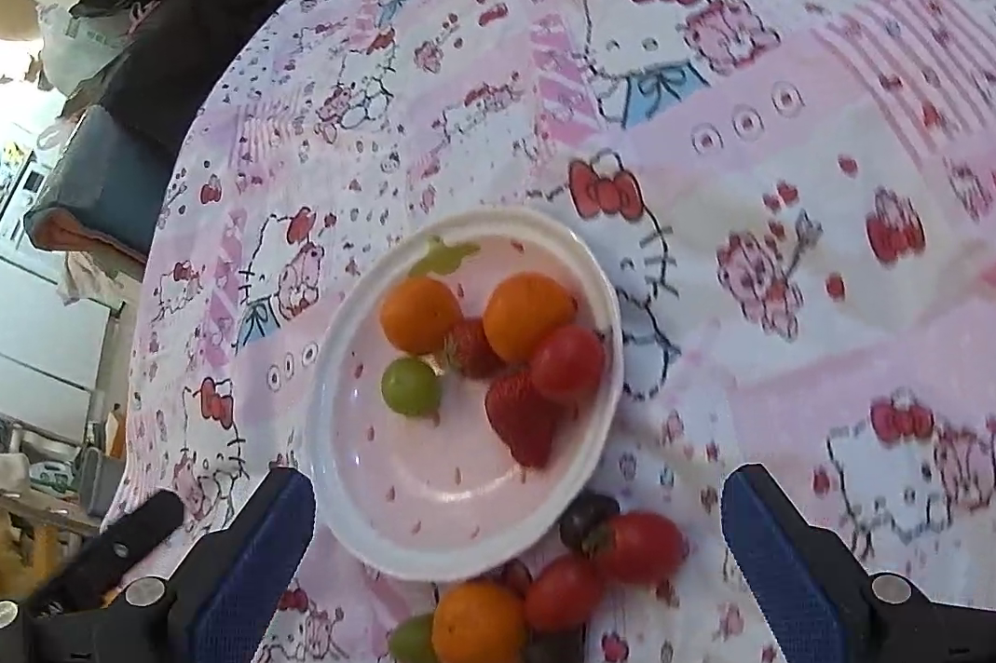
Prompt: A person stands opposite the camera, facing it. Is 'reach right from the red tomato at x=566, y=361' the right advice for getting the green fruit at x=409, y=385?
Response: yes

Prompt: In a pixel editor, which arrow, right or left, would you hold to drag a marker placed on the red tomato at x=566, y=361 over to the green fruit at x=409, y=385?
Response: left

